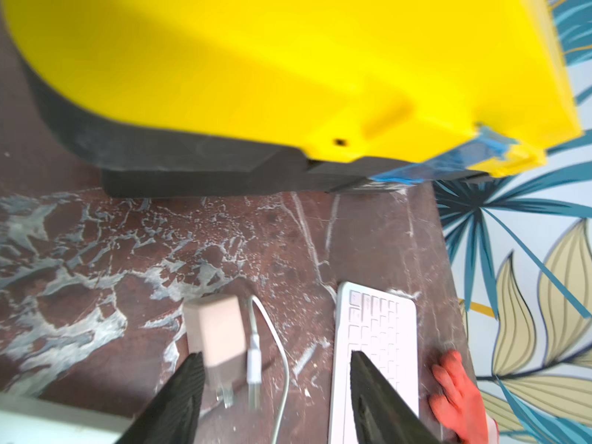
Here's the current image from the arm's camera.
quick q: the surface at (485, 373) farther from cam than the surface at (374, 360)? Yes.
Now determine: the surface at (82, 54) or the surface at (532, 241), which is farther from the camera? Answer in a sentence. The more distant is the surface at (532, 241).
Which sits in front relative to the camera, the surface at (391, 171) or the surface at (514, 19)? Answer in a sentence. The surface at (514, 19) is nearer the lens.
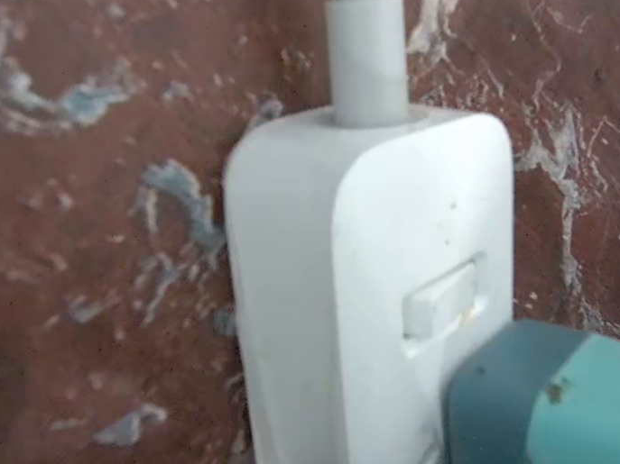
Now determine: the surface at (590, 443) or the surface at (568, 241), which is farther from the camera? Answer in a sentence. The more distant is the surface at (568, 241).
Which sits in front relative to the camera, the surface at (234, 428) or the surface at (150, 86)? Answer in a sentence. The surface at (150, 86) is nearer the lens.
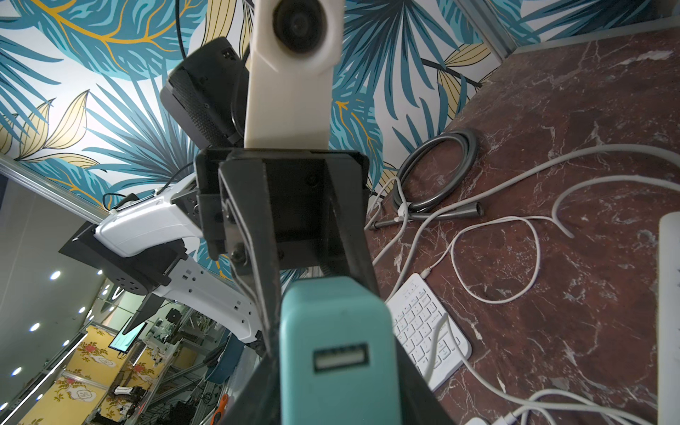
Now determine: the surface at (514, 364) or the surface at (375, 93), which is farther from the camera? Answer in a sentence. The more distant is the surface at (375, 93).
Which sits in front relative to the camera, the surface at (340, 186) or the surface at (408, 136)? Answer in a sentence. The surface at (340, 186) is nearer the lens.
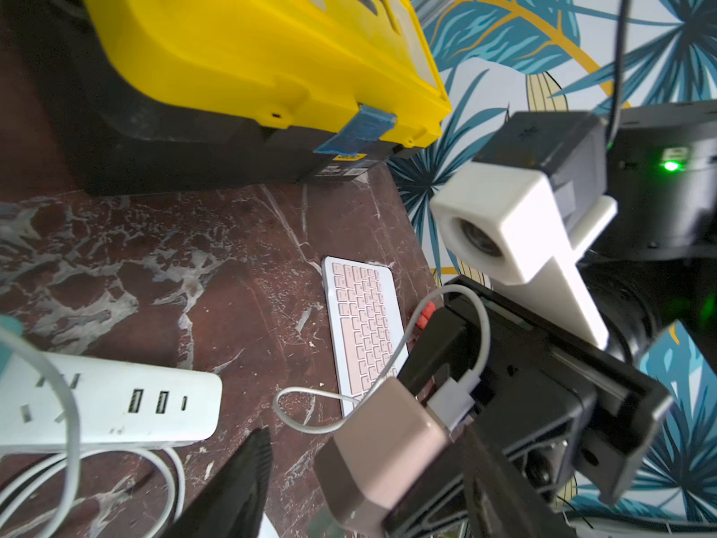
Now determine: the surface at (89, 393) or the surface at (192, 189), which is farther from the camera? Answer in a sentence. The more distant is the surface at (192, 189).
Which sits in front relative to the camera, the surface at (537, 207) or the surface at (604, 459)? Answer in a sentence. The surface at (537, 207) is nearer the lens.
